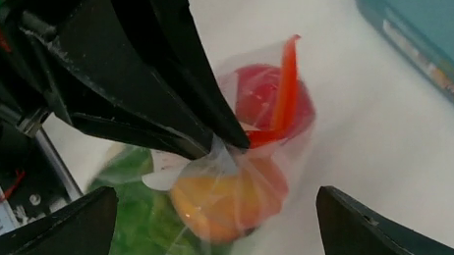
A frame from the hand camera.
[request] Would the hand remain short of the orange-yellow fruit at <220, 197> following a 0.4 inches forward move along its axis? Yes or no?
[reply] Yes.
